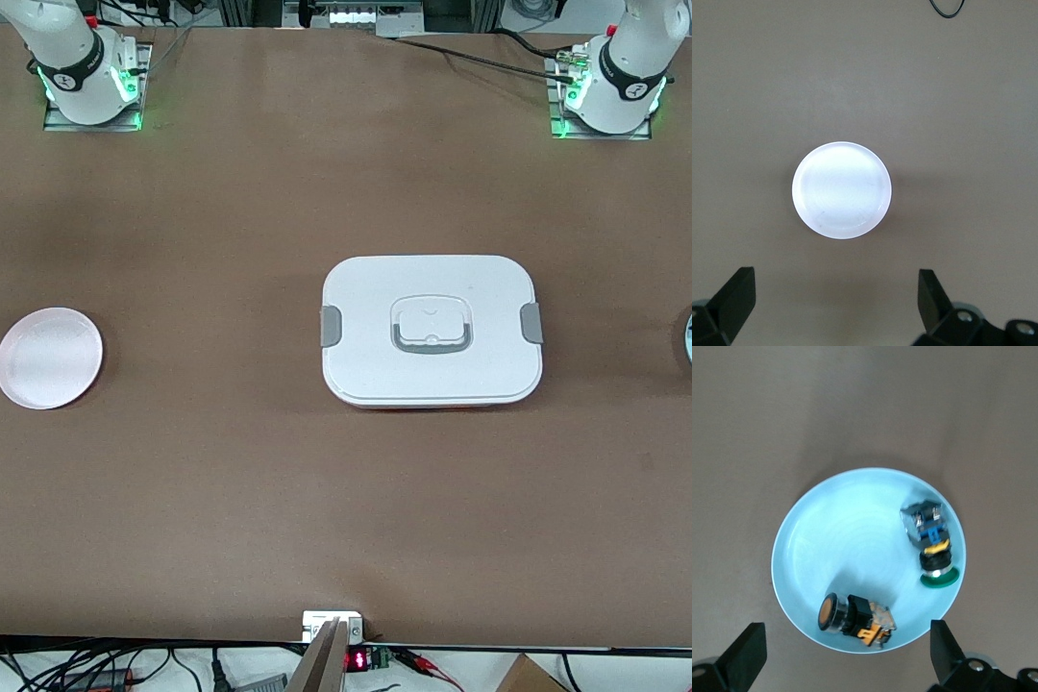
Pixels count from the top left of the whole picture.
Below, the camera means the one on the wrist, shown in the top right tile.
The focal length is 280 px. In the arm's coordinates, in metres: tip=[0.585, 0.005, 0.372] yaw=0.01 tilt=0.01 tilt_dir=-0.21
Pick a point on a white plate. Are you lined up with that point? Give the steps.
White plate: pixel (842, 189)
Where the gripper would land: (848, 182)
Error right in the image ≈ -0.011 m
Error up in the image ≈ -0.013 m
Image right, in the arm's axes = (cos(yaw), sin(yaw)) = (cos(0.01), sin(0.01)) = (1.000, 0.010)
Image up, in the arm's axes = (-sin(yaw), cos(yaw)) = (-0.010, 1.000)
Move = error right × image right + error up × image up = -0.011 × (1.000, 0.010) + (-0.013) × (-0.010, 1.000) = (-0.011, -0.013) m
New position = tip + move = (0.585, 0.005) + (-0.011, -0.013) = (0.574, -0.008) m
Distance to move = √((-0.011)² + (-0.013)²) = 0.017 m
Lined up (within 0.02 m)? 0.017 < 0.02, so yes
